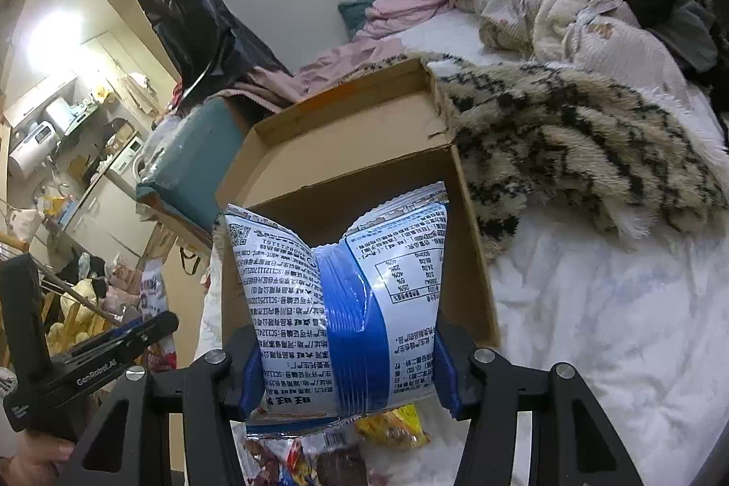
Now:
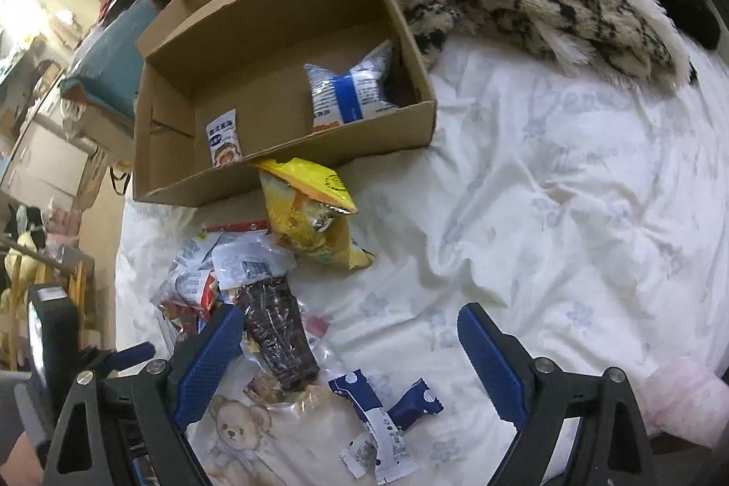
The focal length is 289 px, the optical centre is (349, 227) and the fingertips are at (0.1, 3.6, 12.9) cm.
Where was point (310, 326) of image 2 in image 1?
[373, 480]
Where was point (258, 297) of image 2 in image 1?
[334, 461]
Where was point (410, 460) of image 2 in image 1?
out of view
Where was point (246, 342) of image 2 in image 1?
out of view
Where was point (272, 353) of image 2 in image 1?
out of view
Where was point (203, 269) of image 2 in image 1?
[289, 436]
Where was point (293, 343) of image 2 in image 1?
out of view
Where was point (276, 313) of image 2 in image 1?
[347, 474]
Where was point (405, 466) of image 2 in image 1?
out of view
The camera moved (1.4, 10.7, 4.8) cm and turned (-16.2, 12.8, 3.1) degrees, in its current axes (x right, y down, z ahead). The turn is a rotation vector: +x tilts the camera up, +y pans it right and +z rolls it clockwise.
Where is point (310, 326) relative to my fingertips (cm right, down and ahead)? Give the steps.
In image 1: (373, 480)
Lens distortion: too large to triangulate
Depth ≈ 22.3 cm
Right of the camera ≈ -3.2 cm
Down from the camera ≈ 8.0 cm
Offset = (right, down, depth) - fingertips = (-3.2, 8.0, 22.3) - (0.1, 3.6, 12.9) = (-3.3, 4.4, 9.4) cm
Between the fingers? no
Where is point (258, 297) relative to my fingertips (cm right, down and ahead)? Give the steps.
In image 1: (334, 461)
Lens distortion: too large to triangulate
Depth ≈ 21.2 cm
Right of the camera ≈ -7.1 cm
Down from the camera ≈ 5.4 cm
Offset = (right, down, depth) - fingertips = (-7.1, 5.4, 21.2) - (0.1, 3.6, 12.9) = (-7.2, 1.8, 8.3) cm
Between the fingers? no
